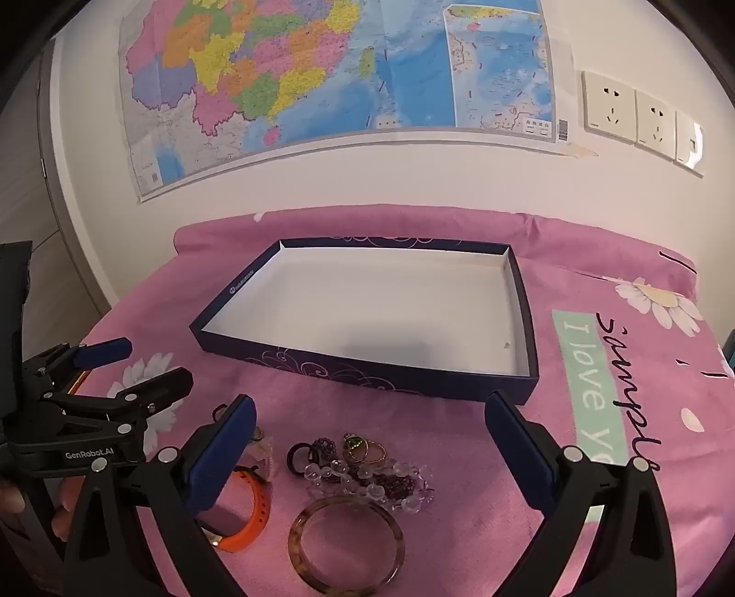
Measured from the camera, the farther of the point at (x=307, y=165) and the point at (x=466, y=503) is the point at (x=307, y=165).
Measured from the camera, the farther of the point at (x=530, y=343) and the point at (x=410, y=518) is the point at (x=530, y=343).
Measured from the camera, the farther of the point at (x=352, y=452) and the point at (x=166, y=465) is the point at (x=352, y=452).
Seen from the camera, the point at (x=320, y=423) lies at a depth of 18 cm.
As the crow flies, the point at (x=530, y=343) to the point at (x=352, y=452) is 14 cm.
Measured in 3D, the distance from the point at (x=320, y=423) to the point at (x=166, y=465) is 13 cm.
